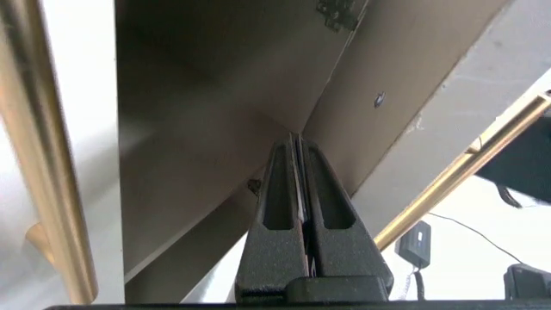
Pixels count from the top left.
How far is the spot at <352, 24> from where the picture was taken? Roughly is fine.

401 mm

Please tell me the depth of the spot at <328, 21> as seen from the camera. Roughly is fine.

415 mm

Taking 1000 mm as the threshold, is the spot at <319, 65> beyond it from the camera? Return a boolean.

false

